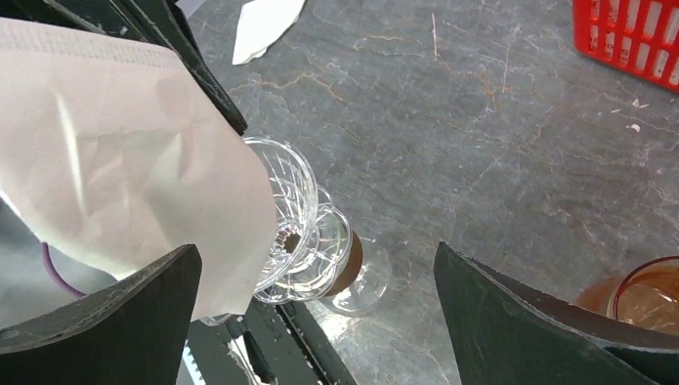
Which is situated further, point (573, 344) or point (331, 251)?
point (331, 251)

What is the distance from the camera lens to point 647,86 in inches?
15.84

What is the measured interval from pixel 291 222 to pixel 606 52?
1.086 ft

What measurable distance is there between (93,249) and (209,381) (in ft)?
1.295

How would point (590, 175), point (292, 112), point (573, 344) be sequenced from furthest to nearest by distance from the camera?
point (292, 112), point (590, 175), point (573, 344)

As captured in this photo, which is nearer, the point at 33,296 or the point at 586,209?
the point at 586,209

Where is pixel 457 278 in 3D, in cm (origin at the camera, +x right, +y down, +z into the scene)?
(3.5, 2.6, 12.6)

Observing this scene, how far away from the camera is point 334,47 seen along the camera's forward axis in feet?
1.827

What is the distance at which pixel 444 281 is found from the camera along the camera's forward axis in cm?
14.1

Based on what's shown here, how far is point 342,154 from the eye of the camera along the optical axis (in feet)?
1.624

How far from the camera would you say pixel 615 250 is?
364 millimetres

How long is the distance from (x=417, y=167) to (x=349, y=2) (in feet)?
0.884

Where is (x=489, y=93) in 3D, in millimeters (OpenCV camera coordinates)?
(159, -105, 456)

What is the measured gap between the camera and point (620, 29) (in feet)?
1.180

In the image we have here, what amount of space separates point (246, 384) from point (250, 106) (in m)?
0.352

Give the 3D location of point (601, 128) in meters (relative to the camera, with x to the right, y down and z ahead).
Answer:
(0.244, -0.060, 0.403)

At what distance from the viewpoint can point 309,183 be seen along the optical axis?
0.820 feet

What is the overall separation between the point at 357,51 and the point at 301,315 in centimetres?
33.1

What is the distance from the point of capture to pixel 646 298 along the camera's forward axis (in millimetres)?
341

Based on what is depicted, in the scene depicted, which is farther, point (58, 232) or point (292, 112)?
point (292, 112)

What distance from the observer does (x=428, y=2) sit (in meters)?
0.528

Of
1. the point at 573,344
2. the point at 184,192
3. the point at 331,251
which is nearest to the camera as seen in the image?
the point at 573,344

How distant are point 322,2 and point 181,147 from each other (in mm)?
528
